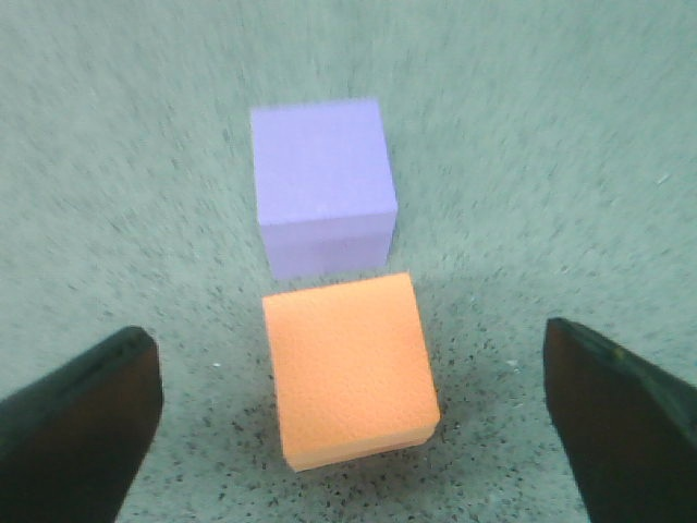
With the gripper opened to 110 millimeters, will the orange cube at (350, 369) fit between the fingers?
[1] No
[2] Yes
[2]

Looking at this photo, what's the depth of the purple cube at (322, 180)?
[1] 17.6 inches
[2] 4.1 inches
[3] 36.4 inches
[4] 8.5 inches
[4]

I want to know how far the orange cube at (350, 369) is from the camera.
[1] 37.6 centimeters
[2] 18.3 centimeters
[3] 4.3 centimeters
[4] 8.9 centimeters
[2]

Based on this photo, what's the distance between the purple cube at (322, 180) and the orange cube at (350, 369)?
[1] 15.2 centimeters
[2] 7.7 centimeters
[2]

